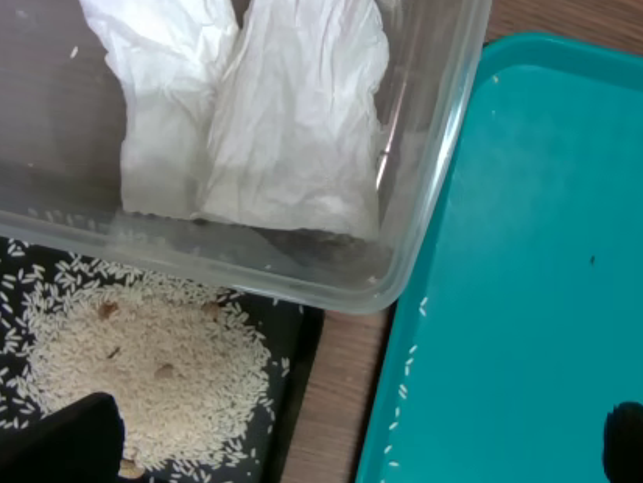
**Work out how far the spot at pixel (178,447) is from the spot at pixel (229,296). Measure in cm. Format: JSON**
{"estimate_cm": 9.8}

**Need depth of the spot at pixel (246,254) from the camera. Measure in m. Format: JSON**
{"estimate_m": 0.236}

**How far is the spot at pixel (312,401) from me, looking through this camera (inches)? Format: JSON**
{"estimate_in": 12.2}

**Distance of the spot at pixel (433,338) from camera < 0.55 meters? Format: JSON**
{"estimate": true}

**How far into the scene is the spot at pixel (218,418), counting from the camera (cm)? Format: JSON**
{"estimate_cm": 30.8}

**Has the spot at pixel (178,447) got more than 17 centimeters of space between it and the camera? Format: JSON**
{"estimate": true}

